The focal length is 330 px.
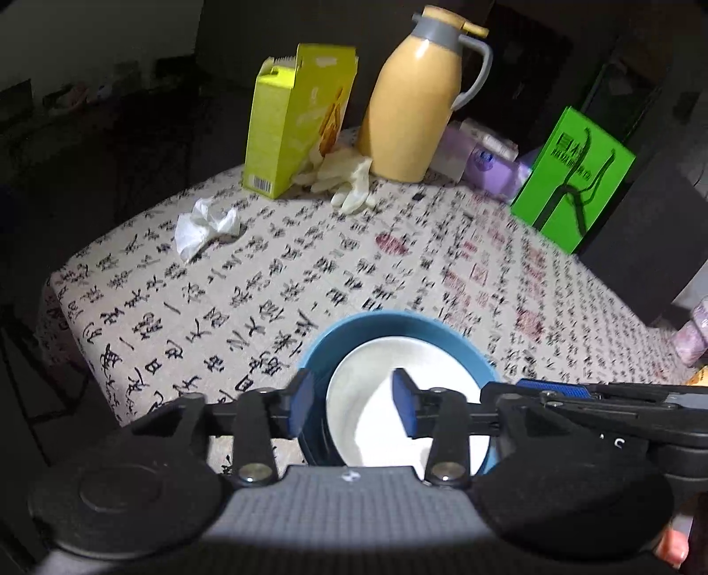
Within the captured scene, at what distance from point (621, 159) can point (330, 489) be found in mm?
733

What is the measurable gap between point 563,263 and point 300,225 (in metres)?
0.52

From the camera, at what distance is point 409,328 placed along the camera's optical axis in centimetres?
24.0

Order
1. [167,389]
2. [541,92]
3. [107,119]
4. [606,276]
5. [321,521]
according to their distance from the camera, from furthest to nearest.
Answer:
[541,92] → [107,119] → [606,276] → [167,389] → [321,521]

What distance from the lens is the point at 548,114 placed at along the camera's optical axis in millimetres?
3140

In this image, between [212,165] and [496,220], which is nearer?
[496,220]

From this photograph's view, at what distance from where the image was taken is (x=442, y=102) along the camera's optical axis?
445 millimetres

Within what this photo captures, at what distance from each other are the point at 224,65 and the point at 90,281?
11.075 feet

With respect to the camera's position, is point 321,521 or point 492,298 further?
point 492,298

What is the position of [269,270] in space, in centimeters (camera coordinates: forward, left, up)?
(32.5, 8.3, 2.5)

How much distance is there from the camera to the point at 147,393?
205 mm

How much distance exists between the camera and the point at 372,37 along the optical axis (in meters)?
2.07

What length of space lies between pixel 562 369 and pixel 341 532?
16.51 inches

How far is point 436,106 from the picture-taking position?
1.478ft

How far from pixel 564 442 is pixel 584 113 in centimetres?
335.6

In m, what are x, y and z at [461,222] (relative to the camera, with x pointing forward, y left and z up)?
(0.523, -0.181, 0.121)

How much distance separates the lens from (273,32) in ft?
7.42

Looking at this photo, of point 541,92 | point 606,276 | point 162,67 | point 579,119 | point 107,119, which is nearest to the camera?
point 579,119

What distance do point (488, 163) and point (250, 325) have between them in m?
0.60

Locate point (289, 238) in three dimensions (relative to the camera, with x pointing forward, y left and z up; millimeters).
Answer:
(367, 72, 64)

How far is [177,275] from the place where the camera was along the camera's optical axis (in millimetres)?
285

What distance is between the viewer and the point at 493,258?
476 mm

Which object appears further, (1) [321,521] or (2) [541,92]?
(2) [541,92]
